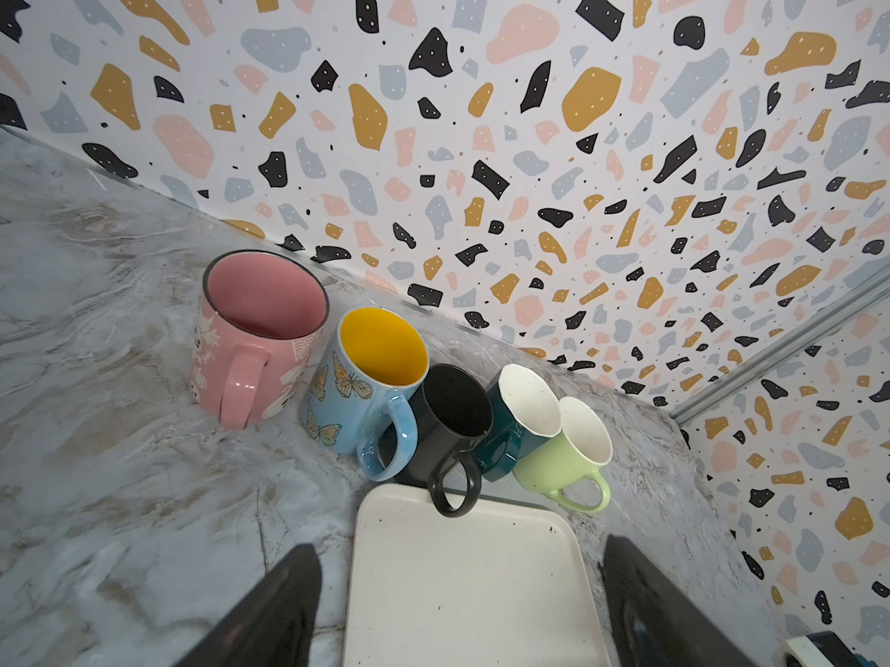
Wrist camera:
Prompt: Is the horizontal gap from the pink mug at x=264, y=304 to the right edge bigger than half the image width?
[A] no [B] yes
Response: B

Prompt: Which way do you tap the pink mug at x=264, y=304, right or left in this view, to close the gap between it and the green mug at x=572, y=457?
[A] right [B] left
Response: A

